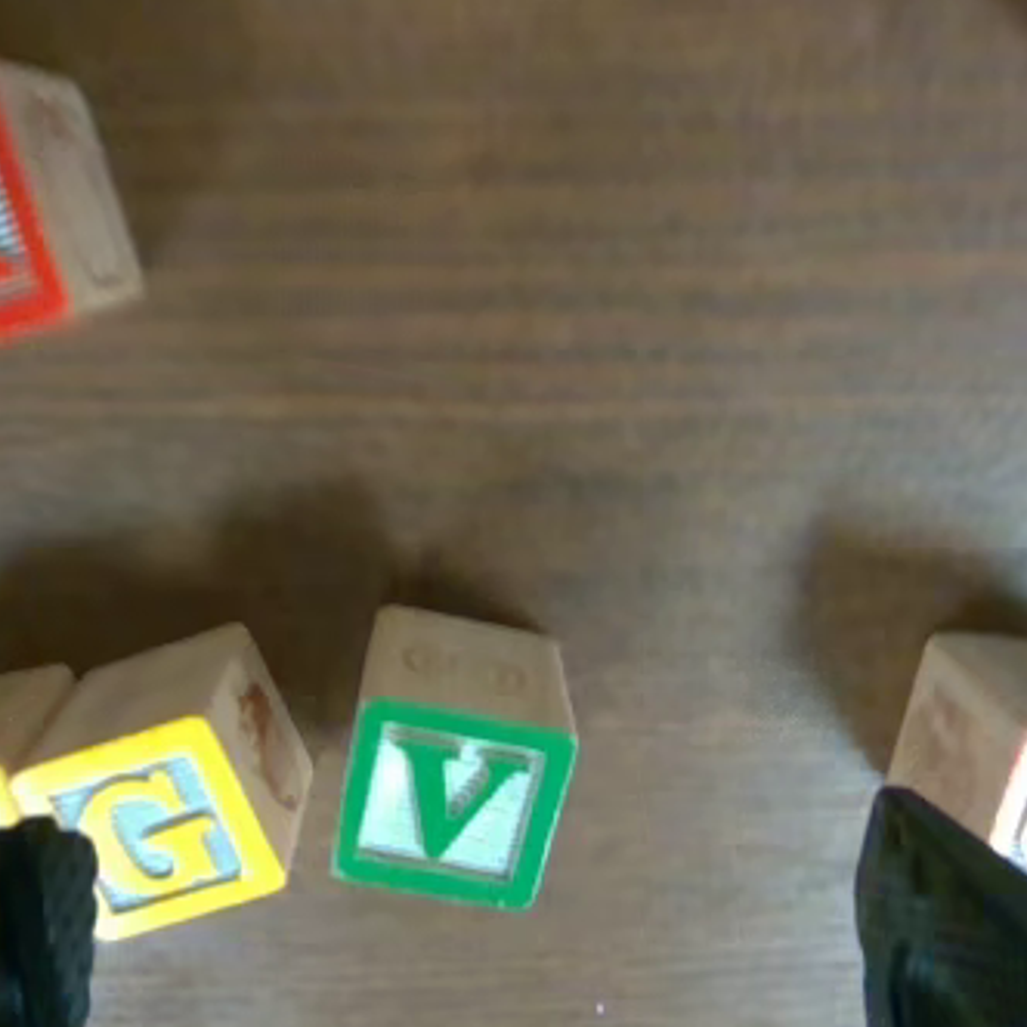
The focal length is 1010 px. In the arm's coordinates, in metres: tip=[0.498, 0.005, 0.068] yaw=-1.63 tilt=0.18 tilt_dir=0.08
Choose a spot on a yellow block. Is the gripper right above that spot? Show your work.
Yellow block: at (146, 790)
Spot straight below the gripper: (443, 634)
Gap right in the image ≈ -0.041 m
Gap up in the image ≈ -0.019 m
Image right, in the arm's axes = (cos(yaw), sin(yaw)) = (cos(-1.63), sin(-1.63)) = (-0.059, -0.998)
Image up, in the arm's axes = (-sin(yaw), cos(yaw)) = (0.998, -0.059)
Move = gap right × image right + gap up × image up = -0.041 × (-0.059, -0.998) + (-0.019) × (0.998, -0.059) = (-0.017, 0.042) m
Target = tip + move = (0.498, 0.005) + (-0.017, 0.042) = (0.481, 0.047) m
Distance to move = √((-0.017)² + 0.042²) = 0.045 m
Lined up (within 0.02 m)? 0.045 ≥ 0.02, so no
